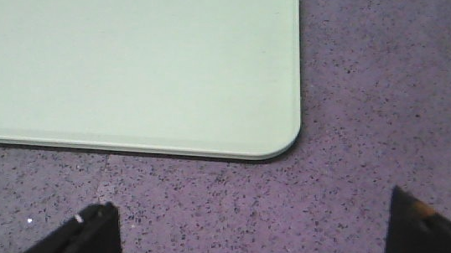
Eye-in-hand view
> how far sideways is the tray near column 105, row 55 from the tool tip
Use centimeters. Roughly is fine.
13 cm to the left
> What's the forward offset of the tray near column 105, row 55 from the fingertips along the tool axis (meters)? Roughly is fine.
0.27 m
